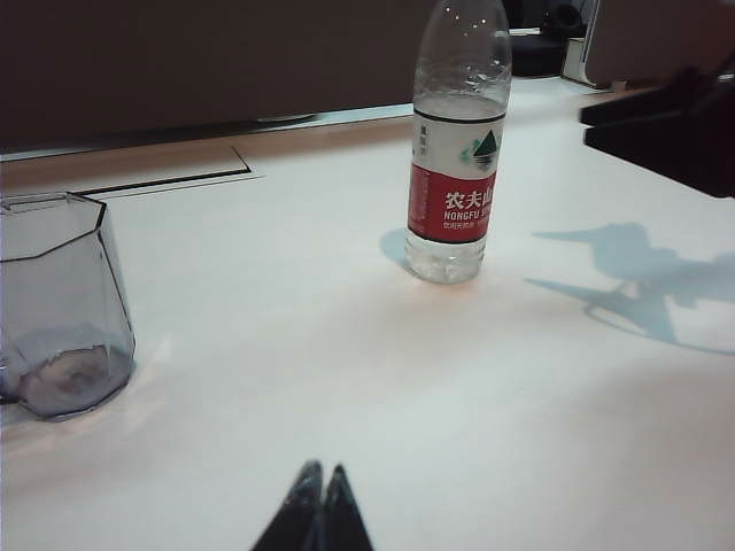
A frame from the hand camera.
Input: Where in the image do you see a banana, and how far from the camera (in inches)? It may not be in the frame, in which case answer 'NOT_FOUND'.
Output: NOT_FOUND
Input: What distance is the mug from the camera at (inches)? It may not be in the frame, in which case answer 'NOT_FOUND'.
Output: ~9.9 inches
Input: Estimate depth: pixel (312, 180). Use inches.
Output: ~22.7 inches
